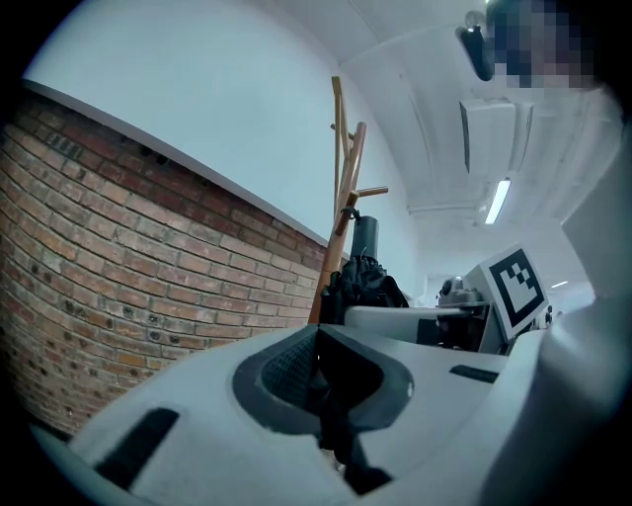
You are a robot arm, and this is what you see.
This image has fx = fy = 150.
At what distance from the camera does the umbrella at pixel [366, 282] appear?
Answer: 148 millimeters
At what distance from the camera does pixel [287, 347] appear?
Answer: 72 millimeters
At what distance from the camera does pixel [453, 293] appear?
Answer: 126 millimeters
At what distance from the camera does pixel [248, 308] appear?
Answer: 591 millimeters
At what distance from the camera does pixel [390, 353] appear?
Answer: 62 millimeters
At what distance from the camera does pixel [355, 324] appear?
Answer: 123 millimeters
